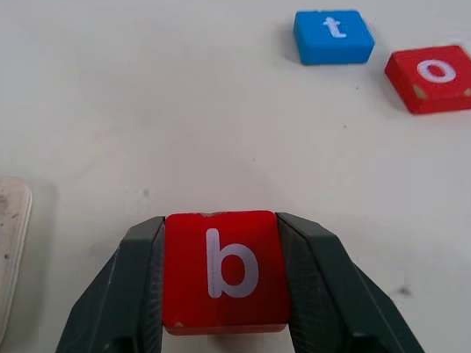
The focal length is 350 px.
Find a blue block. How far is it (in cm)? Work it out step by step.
Location: (329, 37)
Opposite edges: (295, 38), (371, 36)
Size in pixels = sqrt((371 - 295)**2 + (38 - 36)**2) = 76 px
Real size ~ 3.4 cm
Depth = focal length * real size / size in pixels = 350 * 3.4 / 76 = 15.7 cm
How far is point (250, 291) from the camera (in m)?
0.088
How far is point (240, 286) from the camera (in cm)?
8.9
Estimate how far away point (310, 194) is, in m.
0.129
